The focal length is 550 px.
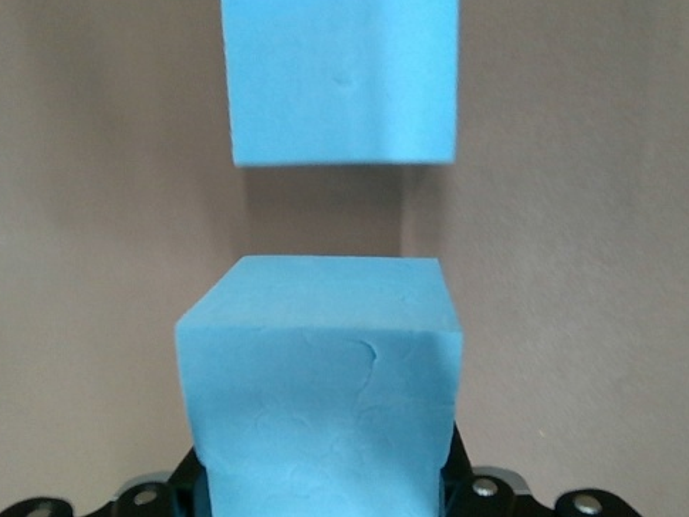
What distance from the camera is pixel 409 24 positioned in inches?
5.40

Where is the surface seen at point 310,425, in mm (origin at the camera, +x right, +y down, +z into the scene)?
(-7, 36, 120)

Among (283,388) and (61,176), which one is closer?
(283,388)

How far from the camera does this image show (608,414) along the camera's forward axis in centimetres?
22.8

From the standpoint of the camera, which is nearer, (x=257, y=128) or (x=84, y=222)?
(x=257, y=128)

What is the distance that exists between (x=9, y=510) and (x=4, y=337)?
16.8 centimetres

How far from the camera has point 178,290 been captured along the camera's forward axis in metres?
0.235

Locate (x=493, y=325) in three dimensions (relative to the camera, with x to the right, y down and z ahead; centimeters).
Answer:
(6.1, 2.7, 22.3)

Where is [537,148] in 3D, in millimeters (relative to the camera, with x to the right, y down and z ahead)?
(72, -41, 199)

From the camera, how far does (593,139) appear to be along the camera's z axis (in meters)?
0.195

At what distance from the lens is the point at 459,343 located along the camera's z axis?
4.41 inches

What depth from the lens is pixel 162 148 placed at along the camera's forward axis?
0.713 ft

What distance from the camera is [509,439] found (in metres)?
0.237

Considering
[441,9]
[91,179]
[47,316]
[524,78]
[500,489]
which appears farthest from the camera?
[47,316]

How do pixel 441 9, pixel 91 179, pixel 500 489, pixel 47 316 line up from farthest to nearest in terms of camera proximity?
pixel 47 316 > pixel 91 179 > pixel 441 9 > pixel 500 489

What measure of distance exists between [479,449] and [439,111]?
16.0 centimetres

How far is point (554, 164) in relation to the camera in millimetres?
200

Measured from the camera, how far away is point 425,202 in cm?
21.1

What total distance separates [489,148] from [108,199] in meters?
0.153

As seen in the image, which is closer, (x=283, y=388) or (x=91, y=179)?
(x=283, y=388)

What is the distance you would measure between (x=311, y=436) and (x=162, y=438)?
165 mm

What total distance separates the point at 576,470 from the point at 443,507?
0.477 feet

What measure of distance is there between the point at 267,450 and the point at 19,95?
18.1cm
